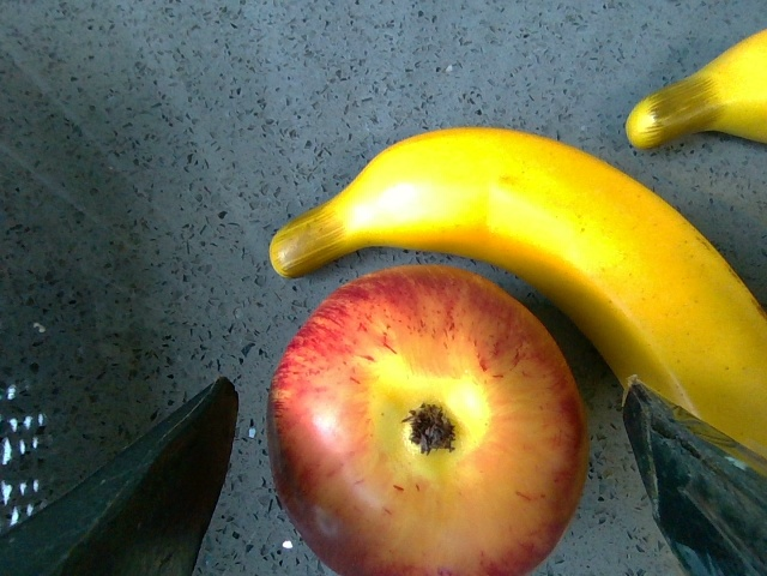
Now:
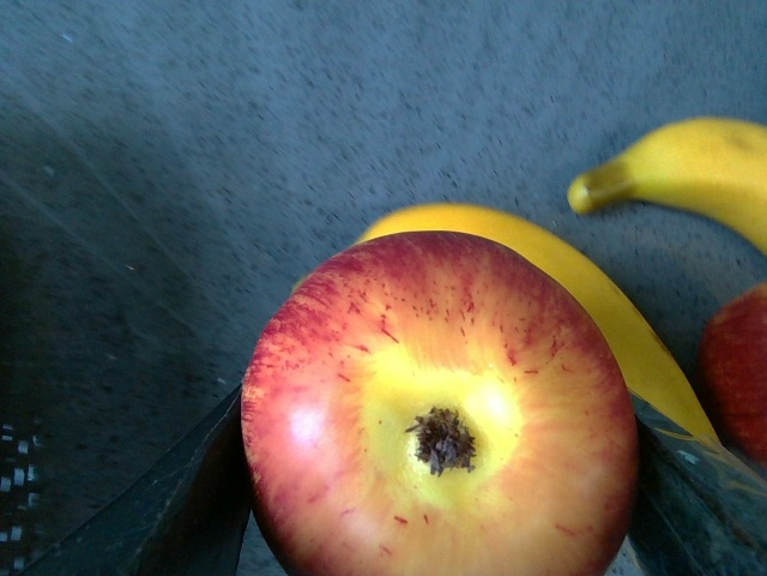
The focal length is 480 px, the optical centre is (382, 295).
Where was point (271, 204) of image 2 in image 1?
[246, 135]
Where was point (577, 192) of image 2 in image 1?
[639, 120]
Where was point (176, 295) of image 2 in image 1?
[124, 249]
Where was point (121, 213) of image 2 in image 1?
[56, 145]
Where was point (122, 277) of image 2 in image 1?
[56, 226]
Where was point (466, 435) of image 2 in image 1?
moved
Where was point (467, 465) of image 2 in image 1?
moved
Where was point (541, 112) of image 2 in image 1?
[590, 22]
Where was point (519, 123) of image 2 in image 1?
[562, 36]
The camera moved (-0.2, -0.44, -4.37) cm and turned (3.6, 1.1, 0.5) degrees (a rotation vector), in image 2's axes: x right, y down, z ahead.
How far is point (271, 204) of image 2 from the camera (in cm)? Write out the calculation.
Match in image 1: (246, 135)
Lens distortion: small
With the camera's turn undone = (246, 135) rotated by (-3.6, -1.1, -0.5) degrees = (237, 168)
Disparity in y = 168 - 204 = -36 px
Pixels from centre = 168 - 295 = -127 px
Depth = (focal length * move down - pixels from centre * move ahead) / disparity = (480 * (-0.44) - (-127) * (-4.37)) / (-36) = (-211.2 - 554.99) / (-36) = -766.19 / (-36) = 21.3 cm
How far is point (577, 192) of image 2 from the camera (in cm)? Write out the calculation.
Match in image 1: (639, 120)
Lens distortion: small
With the camera's turn undone = (639, 120) rotated by (-3.6, -1.1, -0.5) degrees = (621, 153)
Disparity in x = 621 - 577 = 44 px
Pixels from centre = 621 - 382 = 239 px
Depth = (focal length * move right - pixels from centre * move ahead) / disparity = (480 * (-0.2) - 239 * (-4.37)) / 44 = (-96 - (-1044.43)) / 44 = 948.43 / 44 = 21.6 cm
